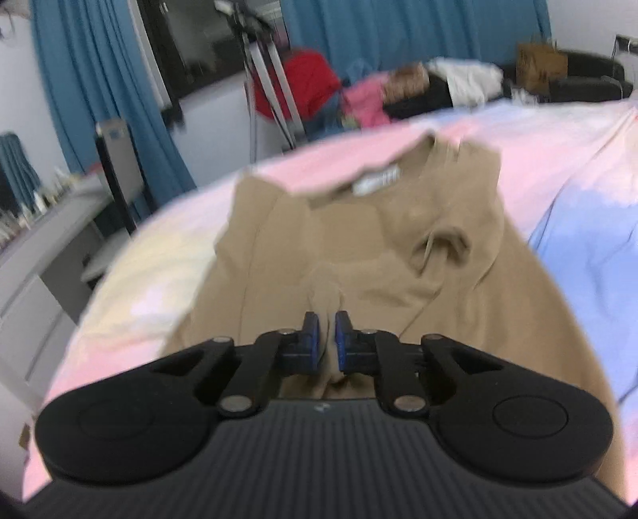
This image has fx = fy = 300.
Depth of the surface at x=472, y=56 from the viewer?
1226 millimetres

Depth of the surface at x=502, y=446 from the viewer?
43 millimetres

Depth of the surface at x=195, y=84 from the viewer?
1386 millimetres

